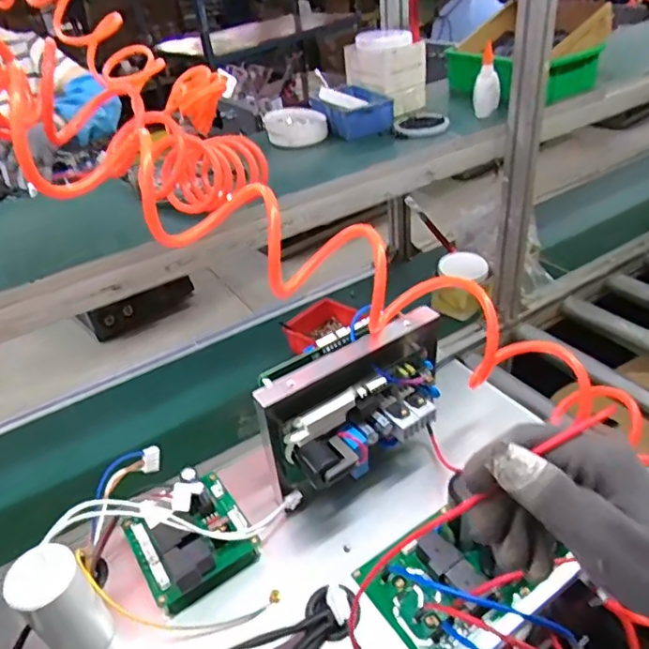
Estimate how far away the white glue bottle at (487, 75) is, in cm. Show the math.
Edge pixels: (486, 43), (486, 118)
Real span: about 13.4 cm
Apparent span = 118 - 43 = 75 px
Focal length: about 560 px
Distance = focal length * real span / apparent span = 560 * 13.4 / 75 = 100.1 cm
